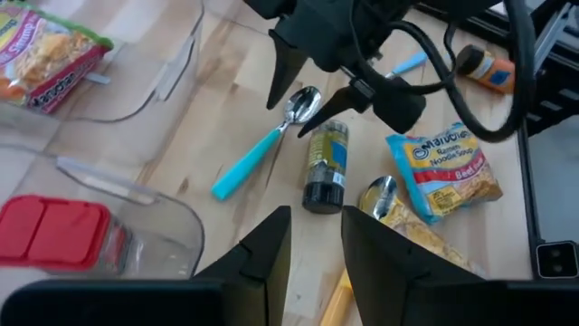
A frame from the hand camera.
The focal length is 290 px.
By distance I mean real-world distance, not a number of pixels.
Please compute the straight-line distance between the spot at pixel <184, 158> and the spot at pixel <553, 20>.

~25.6 in

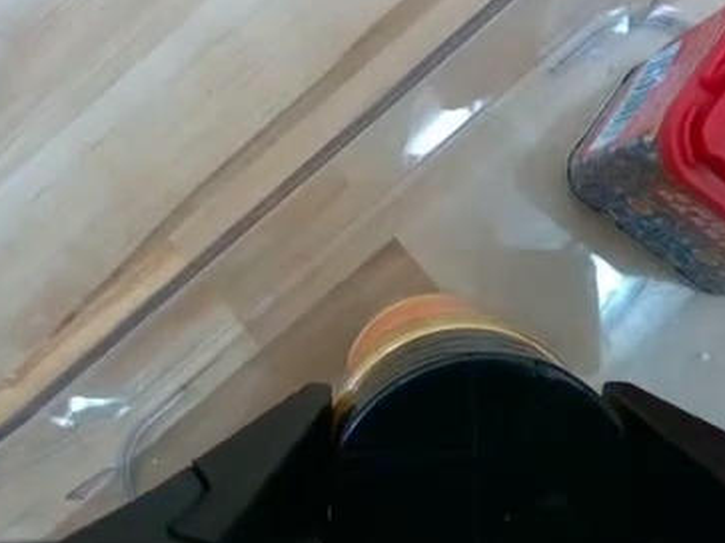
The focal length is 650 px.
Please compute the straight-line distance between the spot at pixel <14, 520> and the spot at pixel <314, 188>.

~5.6 in

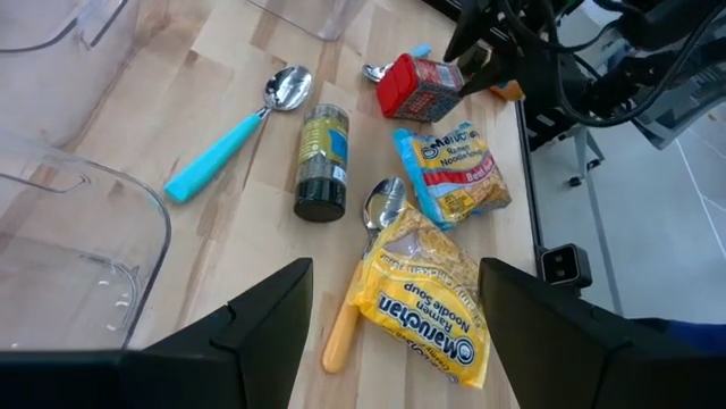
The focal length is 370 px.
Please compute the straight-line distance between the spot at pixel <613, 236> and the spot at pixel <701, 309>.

~35.6 in

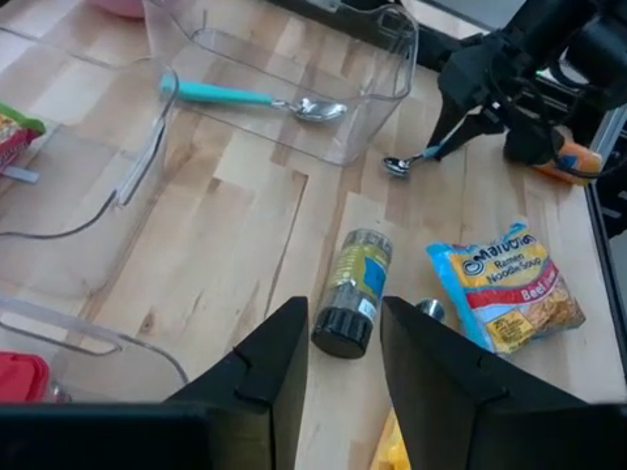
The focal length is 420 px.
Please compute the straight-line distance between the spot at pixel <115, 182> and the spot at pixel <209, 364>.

~7.1 in

